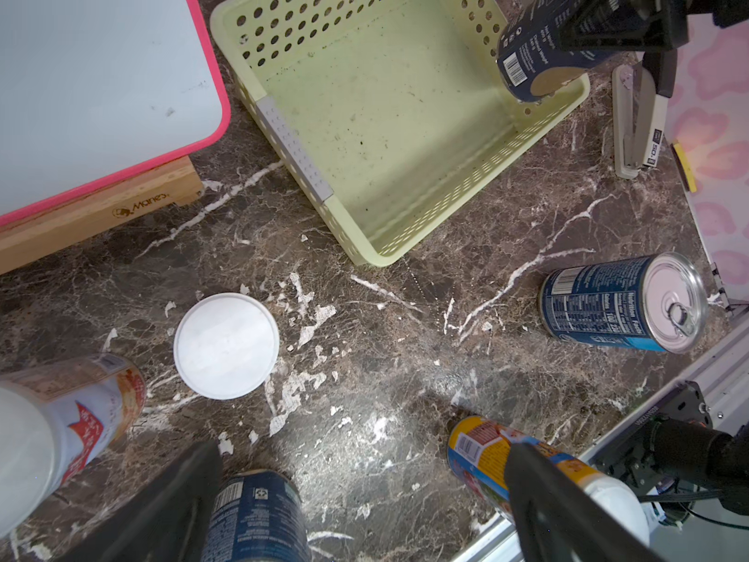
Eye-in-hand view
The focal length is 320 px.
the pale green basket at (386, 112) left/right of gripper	right
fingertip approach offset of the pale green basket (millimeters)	317
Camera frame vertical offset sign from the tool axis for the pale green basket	up
